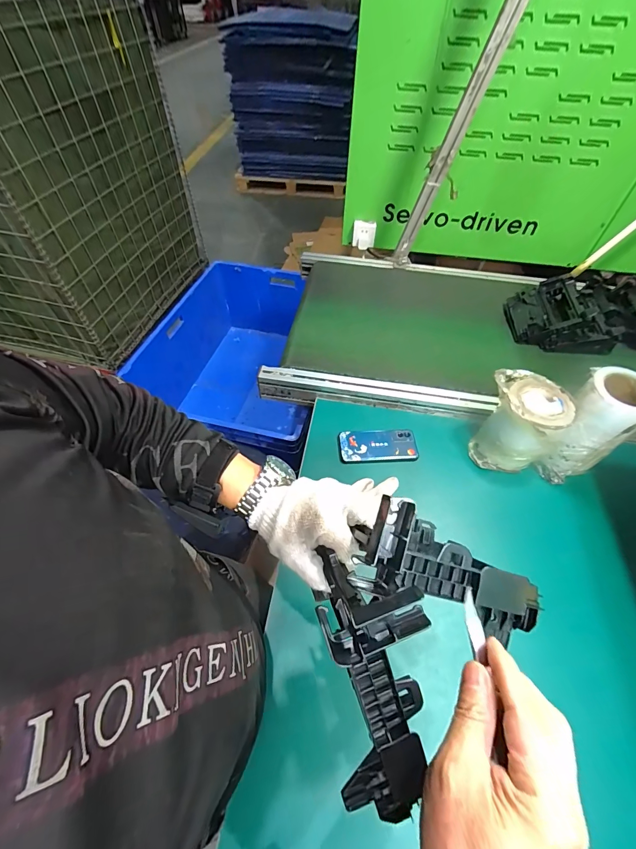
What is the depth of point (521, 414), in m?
0.64
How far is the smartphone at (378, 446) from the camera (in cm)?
74.4
